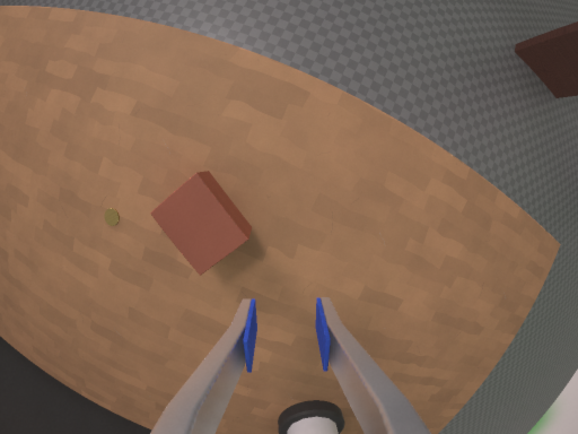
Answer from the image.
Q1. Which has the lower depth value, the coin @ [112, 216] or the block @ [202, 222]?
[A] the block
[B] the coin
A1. A

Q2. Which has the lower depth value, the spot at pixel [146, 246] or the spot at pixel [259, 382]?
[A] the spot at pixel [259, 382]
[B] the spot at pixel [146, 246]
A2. B

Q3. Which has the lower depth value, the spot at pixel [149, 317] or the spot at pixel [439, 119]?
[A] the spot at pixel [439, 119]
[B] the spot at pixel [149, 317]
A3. B

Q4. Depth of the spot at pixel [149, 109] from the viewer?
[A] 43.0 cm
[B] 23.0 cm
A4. B

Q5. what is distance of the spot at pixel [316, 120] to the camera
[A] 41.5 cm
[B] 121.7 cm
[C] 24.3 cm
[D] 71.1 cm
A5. C

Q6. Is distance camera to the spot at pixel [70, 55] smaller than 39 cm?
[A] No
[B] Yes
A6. B

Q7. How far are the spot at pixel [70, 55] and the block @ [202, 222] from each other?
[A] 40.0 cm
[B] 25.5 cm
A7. B

